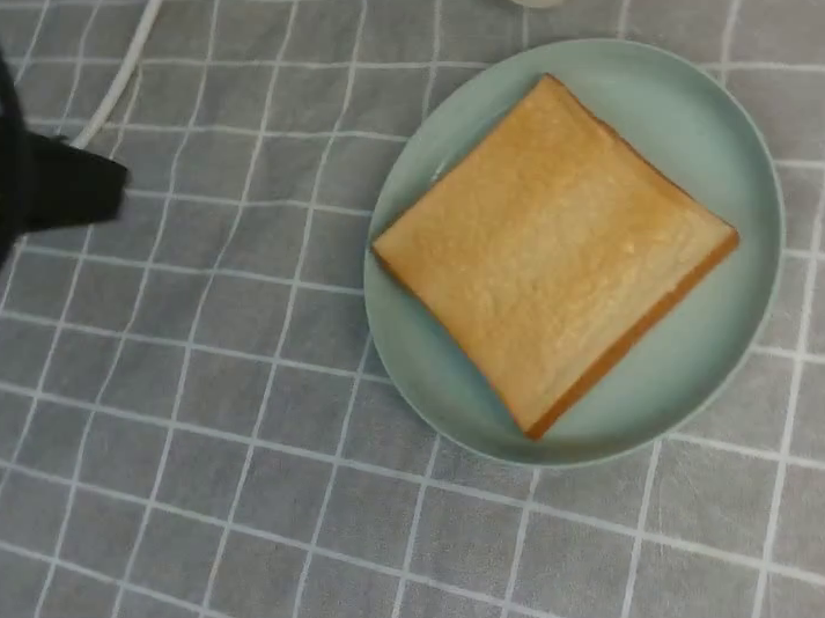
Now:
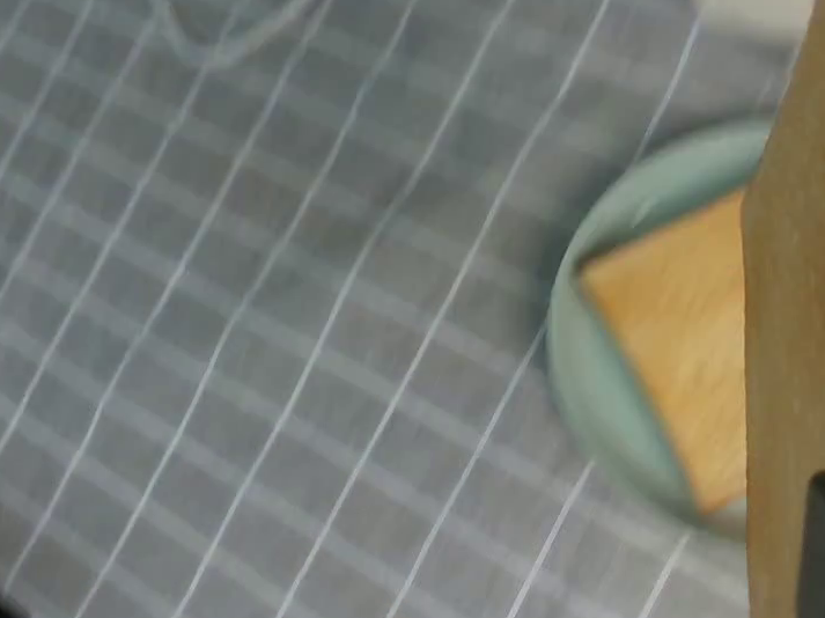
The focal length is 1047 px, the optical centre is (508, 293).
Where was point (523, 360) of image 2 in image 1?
[358, 369]
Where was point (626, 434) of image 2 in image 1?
[463, 394]
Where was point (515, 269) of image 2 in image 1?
[337, 287]
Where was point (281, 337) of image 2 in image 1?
[141, 423]
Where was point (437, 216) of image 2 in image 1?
[262, 267]
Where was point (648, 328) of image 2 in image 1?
[442, 270]
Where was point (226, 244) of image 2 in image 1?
[78, 359]
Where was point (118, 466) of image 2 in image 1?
[6, 603]
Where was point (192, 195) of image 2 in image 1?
[42, 326]
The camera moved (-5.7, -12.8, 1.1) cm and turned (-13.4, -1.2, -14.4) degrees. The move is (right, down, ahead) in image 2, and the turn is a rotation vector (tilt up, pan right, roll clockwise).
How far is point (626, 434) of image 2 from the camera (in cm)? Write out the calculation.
Match in image 1: (463, 394)
Lens distortion: small
Without the rotation = (463, 394) rotated by (13.4, 1.2, 14.4) degrees = (492, 139)
Shift in y = 139 - 434 = -295 px
Pixels from centre = 139 - 293 = -154 px
Depth = (focal length * move down - pixels from centre * move ahead) / shift = (1047 * (-12.8) - (-154) * 1.1) / (-295) = (-13401.6 - (-169.4)) / (-295) = -13232.2 / (-295) = 44.9 cm
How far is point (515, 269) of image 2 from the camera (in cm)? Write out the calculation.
Match in image 1: (337, 287)
Lens distortion: small
Without the rotation = (337, 287) rotated by (13.4, 1.2, 14.4) degrees = (392, -1)
Shift in y = -1 - 269 = -270 px
Pixels from centre = -1 - 293 = -294 px
Depth = (focal length * move down - pixels from centre * move ahead) / shift = (1047 * (-12.8) - (-294) * 1.1) / (-270) = (-13401.6 - (-323.4)) / (-270) = -13078.2 / (-270) = 48.4 cm
